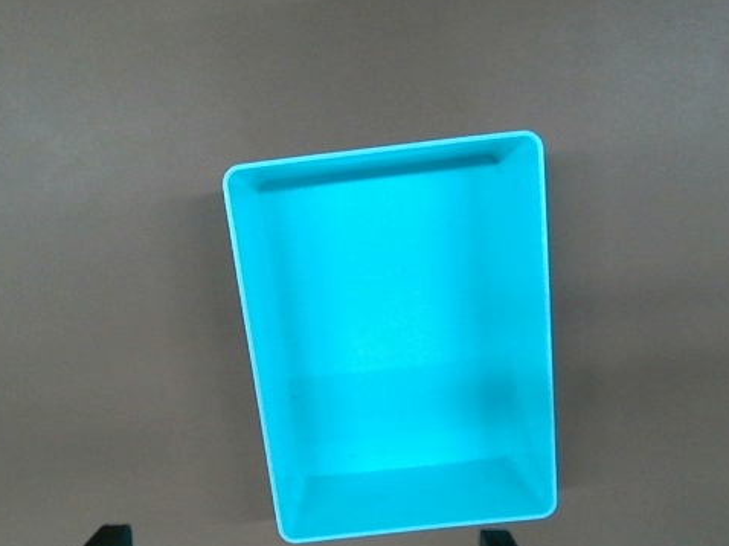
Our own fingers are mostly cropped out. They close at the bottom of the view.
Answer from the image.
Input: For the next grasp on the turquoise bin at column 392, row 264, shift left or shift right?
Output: right
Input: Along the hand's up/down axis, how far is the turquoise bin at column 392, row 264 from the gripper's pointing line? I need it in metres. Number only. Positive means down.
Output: -0.073
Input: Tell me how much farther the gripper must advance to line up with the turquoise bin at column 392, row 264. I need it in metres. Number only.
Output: 0.393
